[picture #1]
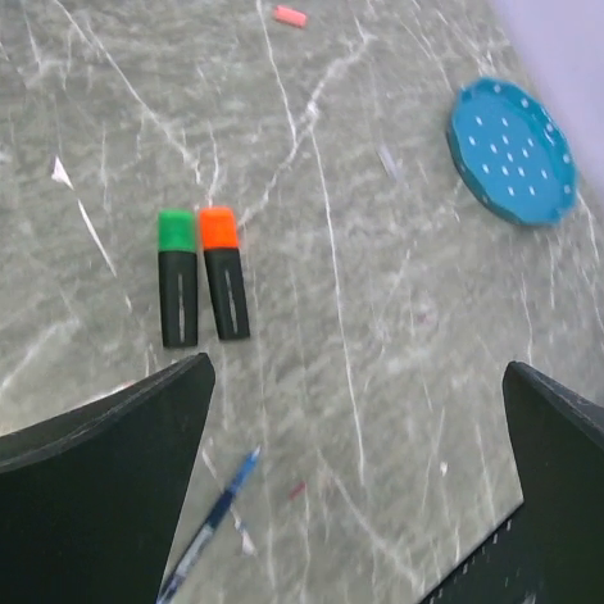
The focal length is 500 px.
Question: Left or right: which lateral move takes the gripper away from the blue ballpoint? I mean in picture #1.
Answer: right

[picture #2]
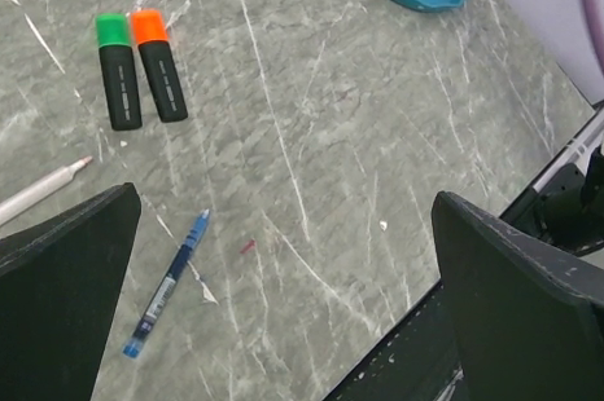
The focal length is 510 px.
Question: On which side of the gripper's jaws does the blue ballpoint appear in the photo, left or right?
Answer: left

